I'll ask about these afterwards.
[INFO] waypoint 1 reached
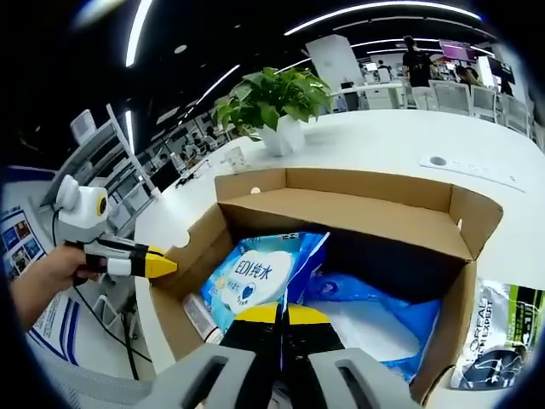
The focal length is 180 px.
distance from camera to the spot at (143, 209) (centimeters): 146
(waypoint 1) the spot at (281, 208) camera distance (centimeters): 19
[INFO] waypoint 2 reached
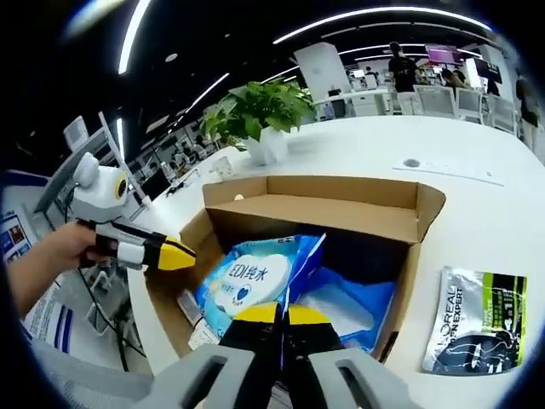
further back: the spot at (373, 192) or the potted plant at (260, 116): potted plant at (260, 116)
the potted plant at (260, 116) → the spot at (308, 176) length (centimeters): 30
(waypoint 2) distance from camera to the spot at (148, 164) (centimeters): 468
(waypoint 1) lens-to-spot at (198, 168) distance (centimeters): 103
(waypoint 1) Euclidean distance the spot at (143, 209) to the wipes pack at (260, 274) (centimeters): 191
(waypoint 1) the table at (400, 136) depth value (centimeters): 39
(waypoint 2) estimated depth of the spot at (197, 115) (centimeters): 502
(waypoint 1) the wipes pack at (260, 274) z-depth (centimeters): 15
